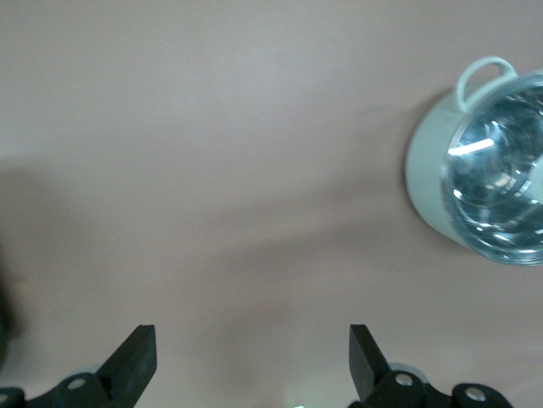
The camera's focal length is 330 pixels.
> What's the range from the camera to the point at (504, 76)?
About 0.389 metres
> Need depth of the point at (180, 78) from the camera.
About 0.496 metres
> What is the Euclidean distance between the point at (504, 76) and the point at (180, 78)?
About 0.432 metres
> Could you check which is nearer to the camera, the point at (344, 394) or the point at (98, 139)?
The point at (98, 139)
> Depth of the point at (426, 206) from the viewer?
About 0.467 metres
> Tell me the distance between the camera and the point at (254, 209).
About 0.542 metres
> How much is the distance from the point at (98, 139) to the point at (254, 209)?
About 0.271 metres
